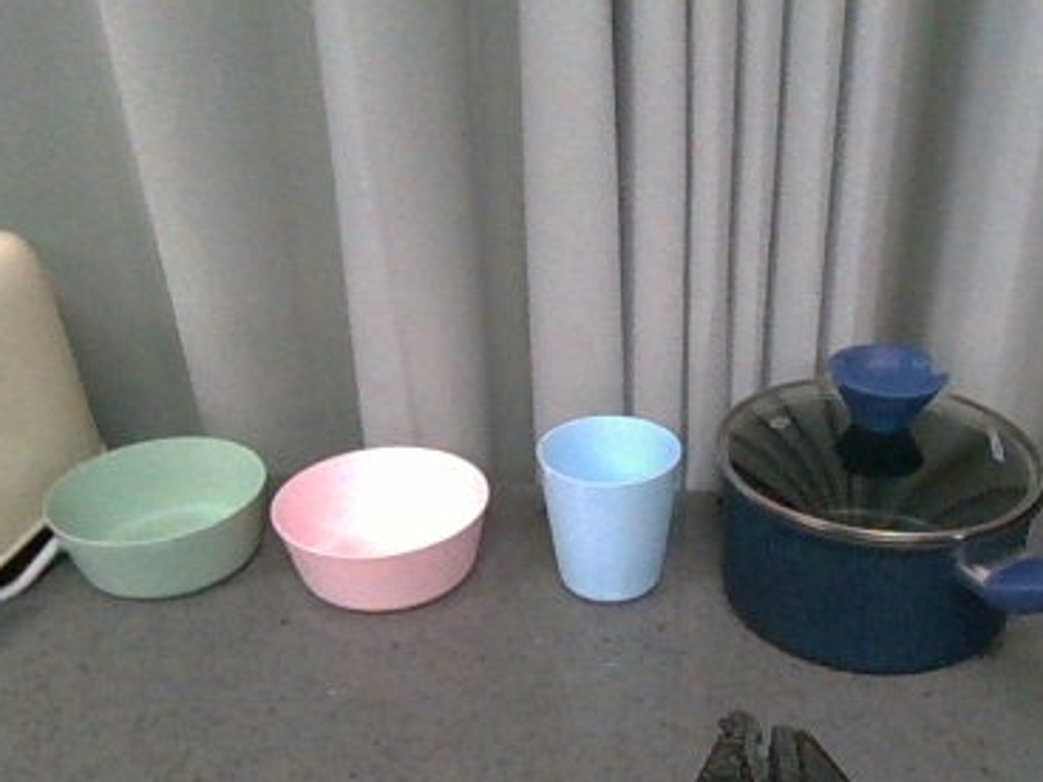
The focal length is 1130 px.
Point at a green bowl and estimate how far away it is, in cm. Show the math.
Location: (111, 517)
Edge pixels: (46, 517), (262, 517)
Span in the image = 262 − 46 = 216 px
Actual span ≈ 11.6 cm
Distance from the camera = focal length × actual span ÷ span in the image = 1130 × 11.6 ÷ 216 = 60.7 cm
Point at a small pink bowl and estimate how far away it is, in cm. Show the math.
Location: (375, 525)
Edge pixels: (276, 529), (480, 529)
Span in the image = 480 − 276 = 204 px
Actual span ≈ 11.3 cm
Distance from the camera = focal length × actual span ÷ span in the image = 1130 × 11.3 ÷ 204 = 62.6 cm
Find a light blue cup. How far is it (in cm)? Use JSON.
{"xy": [602, 525], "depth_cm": 57.4}
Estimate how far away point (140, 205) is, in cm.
66.2
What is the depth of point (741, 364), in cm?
64.9
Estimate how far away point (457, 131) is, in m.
0.609
